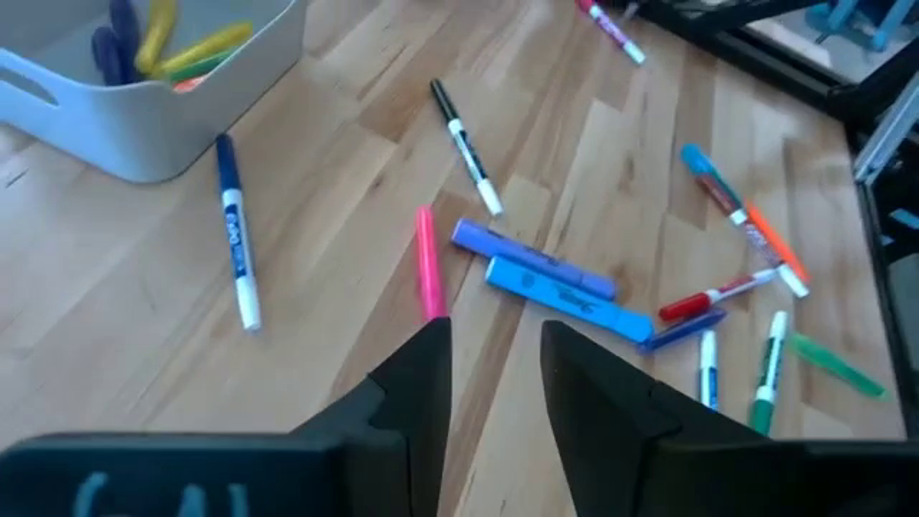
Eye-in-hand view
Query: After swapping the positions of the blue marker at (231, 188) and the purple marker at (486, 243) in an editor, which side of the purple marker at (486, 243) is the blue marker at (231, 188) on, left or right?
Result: right
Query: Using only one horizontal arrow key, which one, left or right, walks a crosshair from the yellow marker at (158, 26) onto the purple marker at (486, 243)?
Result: right
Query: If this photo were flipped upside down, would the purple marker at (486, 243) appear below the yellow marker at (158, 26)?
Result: no
